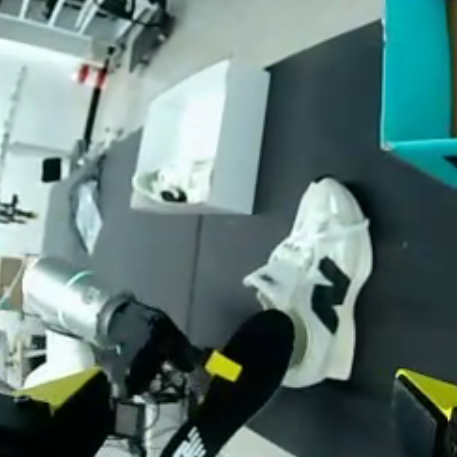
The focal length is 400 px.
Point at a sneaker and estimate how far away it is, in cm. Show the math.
Position in the image: (311, 281)
Opposite edges: (286, 386), (327, 180)
Apparent size = √((327 - 286)² + (386 - 180)²) = 210 px
True size ≈ 28.3 cm
Depth = focal length · true size / apparent size = 400 · 28.3 / 210 = 53.9 cm
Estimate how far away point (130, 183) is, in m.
1.295
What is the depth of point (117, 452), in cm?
268.5
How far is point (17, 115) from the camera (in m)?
4.282
